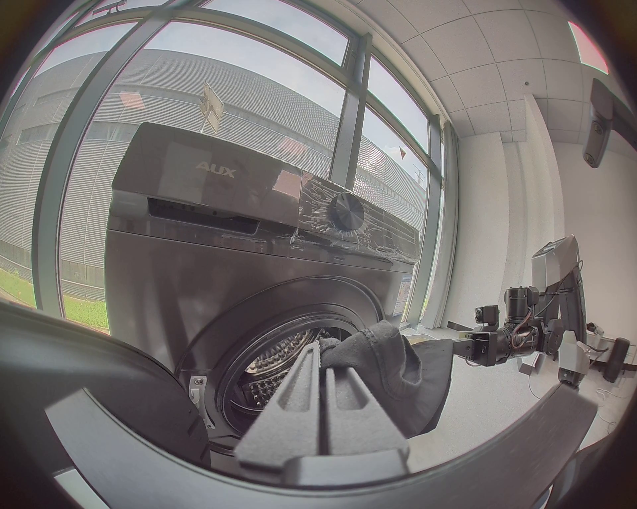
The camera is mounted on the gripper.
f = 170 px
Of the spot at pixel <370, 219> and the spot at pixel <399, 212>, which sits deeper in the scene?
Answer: The spot at pixel <399, 212>
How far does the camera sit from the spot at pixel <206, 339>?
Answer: 0.18 m
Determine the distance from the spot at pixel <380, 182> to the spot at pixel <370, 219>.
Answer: 1.13 m
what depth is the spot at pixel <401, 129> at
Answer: 1.25 m
